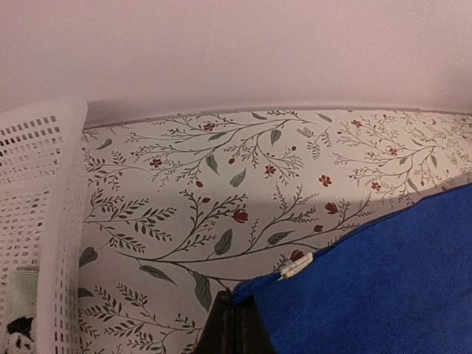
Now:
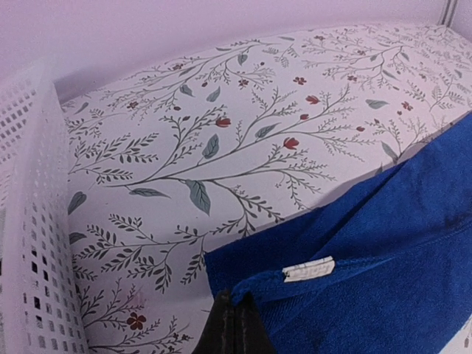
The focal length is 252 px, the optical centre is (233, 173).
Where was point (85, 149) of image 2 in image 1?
[101, 199]
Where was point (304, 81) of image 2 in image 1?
[329, 182]
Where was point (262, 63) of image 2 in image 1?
[293, 148]
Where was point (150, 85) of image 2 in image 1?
[177, 142]
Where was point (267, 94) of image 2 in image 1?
[289, 192]
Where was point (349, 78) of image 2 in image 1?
[373, 186]
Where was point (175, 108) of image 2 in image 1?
[197, 182]
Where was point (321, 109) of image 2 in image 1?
[337, 222]
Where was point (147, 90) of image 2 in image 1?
[174, 148]
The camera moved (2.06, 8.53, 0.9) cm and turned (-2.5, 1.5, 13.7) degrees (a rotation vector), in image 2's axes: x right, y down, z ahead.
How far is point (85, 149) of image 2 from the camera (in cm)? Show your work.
Match in image 1: (101, 199)
Lens distortion: too large to triangulate
Estimated depth: about 26.0 cm
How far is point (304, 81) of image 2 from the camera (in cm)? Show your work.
Match in image 1: (329, 182)
Lens distortion: too large to triangulate
Estimated depth: about 29.1 cm
